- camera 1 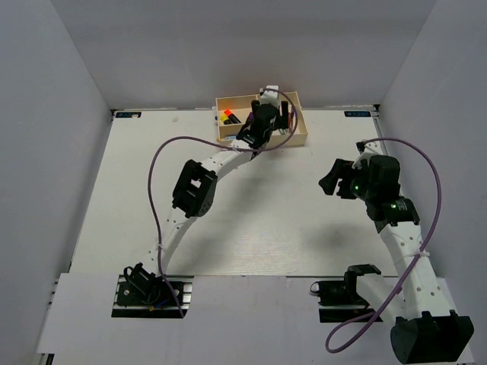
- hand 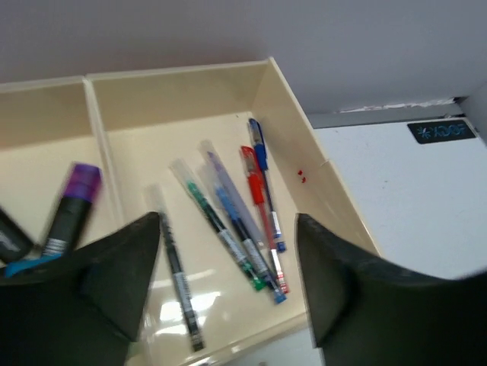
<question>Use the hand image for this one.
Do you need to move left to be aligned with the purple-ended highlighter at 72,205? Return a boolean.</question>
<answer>true</answer>
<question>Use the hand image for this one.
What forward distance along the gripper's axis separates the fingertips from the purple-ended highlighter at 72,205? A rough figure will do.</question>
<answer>2 inches</answer>
